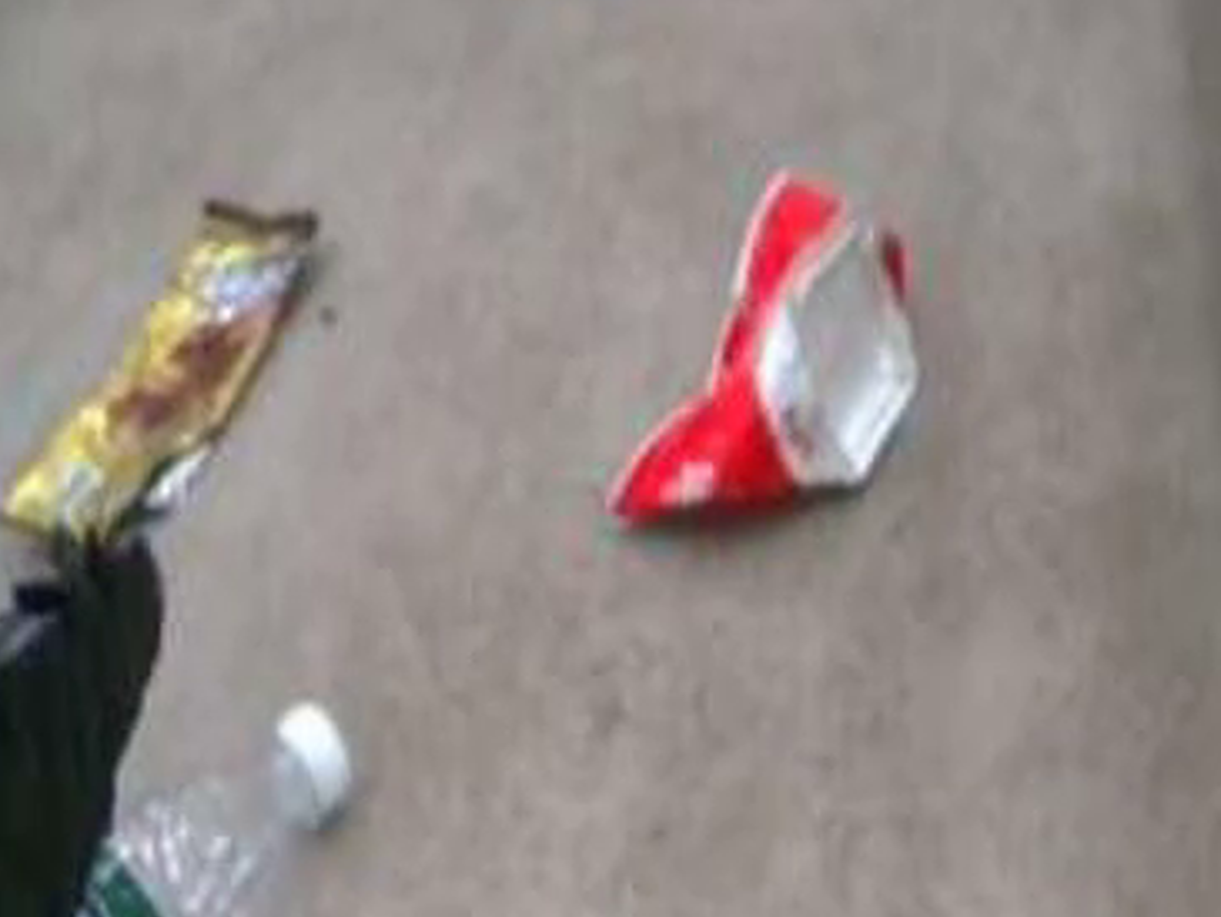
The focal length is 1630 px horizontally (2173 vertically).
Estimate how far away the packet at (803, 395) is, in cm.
68.1
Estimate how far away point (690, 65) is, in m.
0.962
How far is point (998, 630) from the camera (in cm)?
64.6
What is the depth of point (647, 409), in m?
0.771
